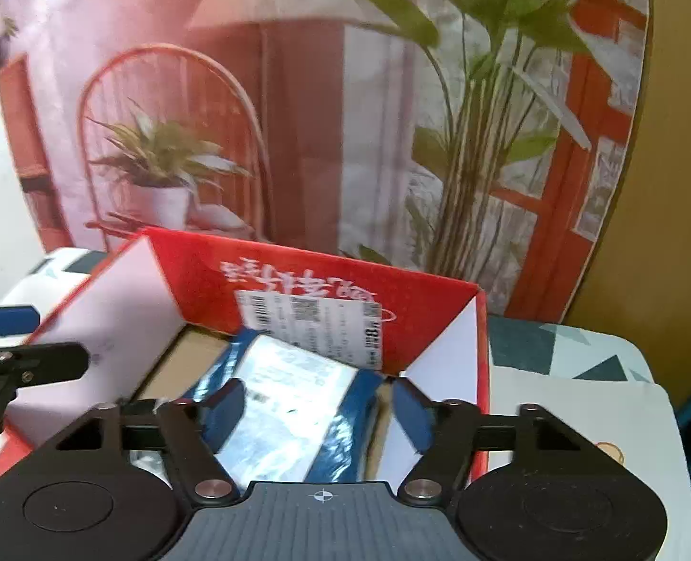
depth of the surface at (83, 537)
Use mm. Leave out the unit.

32

Find the depth of the surface at (98, 47). Use mm. Leave out the unit.

391

Does the surface at (437, 553) fall at a range of less than 30 mm from the camera? Yes or no?

No.

Find the distance between the surface at (439, 229) and the surface at (335, 163). Use mm. Leave out the unit.

175

Estimate the camera's range to the surface at (335, 163). Use mm. Leave out the unit.

479

For this image, determine the depth of the surface at (572, 227). Use mm. Leave out the unit.

432

